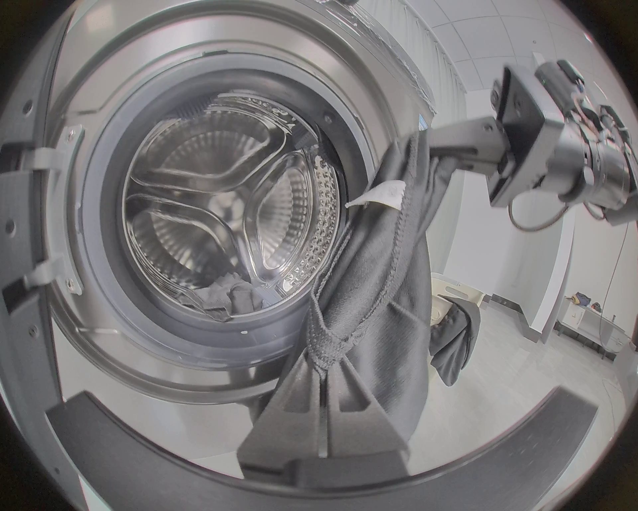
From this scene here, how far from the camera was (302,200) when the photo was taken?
0.50 meters

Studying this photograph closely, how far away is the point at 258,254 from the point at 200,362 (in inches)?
13.15

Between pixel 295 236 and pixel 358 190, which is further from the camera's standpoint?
pixel 295 236

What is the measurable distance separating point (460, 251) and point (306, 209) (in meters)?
2.23

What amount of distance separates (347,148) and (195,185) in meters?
0.33

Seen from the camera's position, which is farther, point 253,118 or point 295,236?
point 295,236

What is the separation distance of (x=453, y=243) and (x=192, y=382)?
2.58 m

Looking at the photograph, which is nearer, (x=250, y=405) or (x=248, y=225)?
(x=250, y=405)

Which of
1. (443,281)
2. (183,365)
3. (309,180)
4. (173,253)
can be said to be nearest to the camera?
(183,365)

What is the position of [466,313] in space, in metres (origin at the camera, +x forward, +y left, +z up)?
(0.326, -0.358, -0.143)

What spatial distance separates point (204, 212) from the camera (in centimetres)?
34.0

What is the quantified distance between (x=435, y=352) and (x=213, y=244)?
0.63 m

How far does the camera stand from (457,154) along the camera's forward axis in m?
0.08

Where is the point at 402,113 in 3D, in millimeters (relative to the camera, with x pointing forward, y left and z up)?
(203, -129, 218)

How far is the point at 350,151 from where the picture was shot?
0.646 ft

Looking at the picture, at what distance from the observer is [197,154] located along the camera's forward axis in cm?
30.5

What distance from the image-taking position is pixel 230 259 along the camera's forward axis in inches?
16.26

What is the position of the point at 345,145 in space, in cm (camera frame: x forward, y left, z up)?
(19.4, -3.3, 13.8)

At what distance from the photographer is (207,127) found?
0.30 m

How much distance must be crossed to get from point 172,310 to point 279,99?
0.28 meters

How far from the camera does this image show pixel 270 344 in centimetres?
20.1

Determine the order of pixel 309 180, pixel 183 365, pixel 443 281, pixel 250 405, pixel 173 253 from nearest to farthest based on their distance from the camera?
1. pixel 183 365
2. pixel 250 405
3. pixel 173 253
4. pixel 309 180
5. pixel 443 281

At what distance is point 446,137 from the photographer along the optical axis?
0.08m
